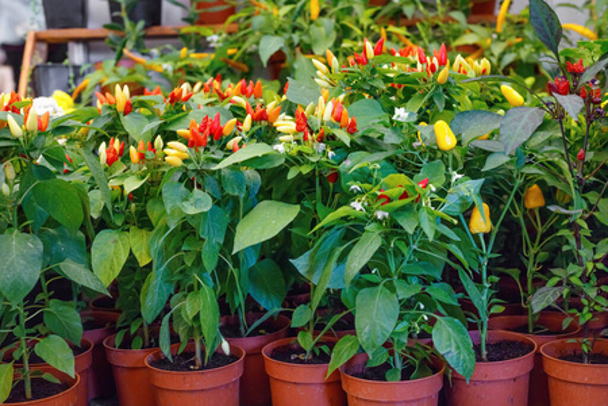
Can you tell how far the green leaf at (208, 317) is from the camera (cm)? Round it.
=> Estimated at 139 cm.
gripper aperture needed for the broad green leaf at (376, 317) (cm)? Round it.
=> Something like 5 cm.
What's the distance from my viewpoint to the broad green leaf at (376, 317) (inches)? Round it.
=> Maybe 51 in.
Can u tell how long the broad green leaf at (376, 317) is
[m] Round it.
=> Around 0.08 m, longest side.
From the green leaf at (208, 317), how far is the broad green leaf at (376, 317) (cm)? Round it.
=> Roughly 23 cm in a straight line.
